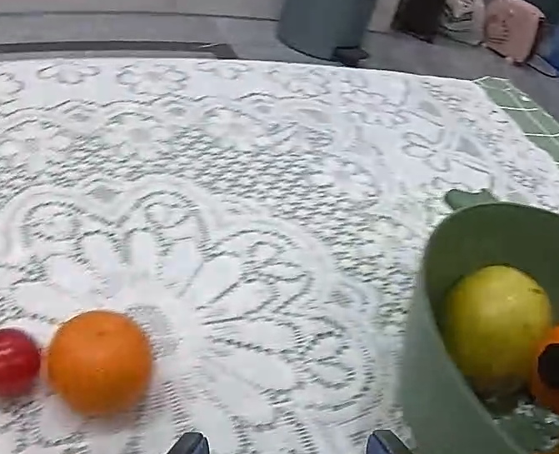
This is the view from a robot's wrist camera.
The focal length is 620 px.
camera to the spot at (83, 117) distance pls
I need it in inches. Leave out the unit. 17.5
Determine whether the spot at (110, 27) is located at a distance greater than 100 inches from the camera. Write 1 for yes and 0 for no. 0
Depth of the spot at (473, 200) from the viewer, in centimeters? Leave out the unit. 32.5
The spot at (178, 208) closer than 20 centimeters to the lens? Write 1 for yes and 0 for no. 0
